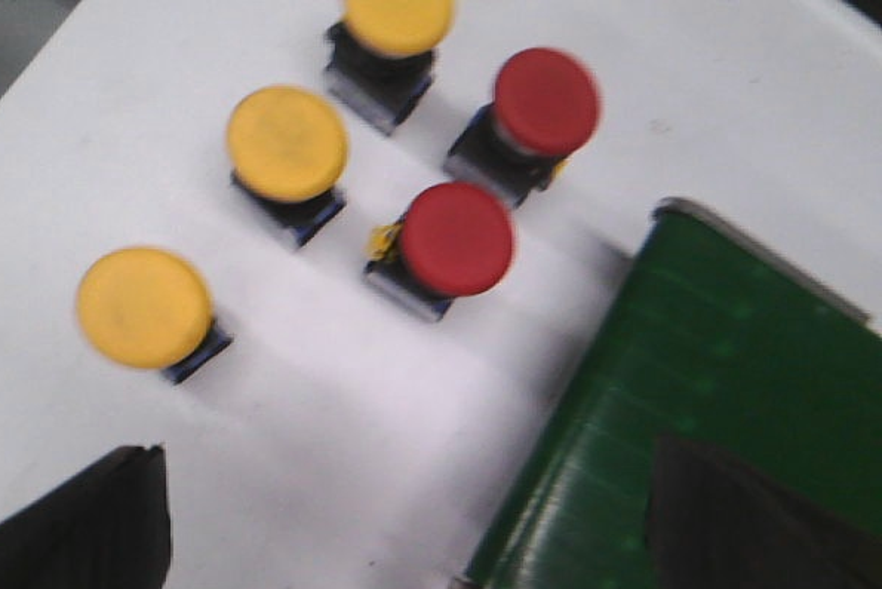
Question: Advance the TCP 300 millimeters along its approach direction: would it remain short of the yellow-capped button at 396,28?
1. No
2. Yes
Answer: 1

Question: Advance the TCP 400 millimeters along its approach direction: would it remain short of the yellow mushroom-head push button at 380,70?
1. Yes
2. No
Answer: 2

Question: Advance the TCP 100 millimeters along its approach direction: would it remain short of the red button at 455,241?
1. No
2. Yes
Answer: 2

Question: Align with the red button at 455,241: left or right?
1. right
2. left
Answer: 1

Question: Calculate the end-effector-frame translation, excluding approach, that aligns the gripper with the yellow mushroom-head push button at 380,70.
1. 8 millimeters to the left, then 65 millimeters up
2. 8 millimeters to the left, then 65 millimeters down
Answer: 1

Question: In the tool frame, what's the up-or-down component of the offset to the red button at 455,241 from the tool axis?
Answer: 16 millimeters up

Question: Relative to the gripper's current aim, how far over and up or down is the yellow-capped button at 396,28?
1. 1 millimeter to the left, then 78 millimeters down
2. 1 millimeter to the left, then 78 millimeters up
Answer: 2

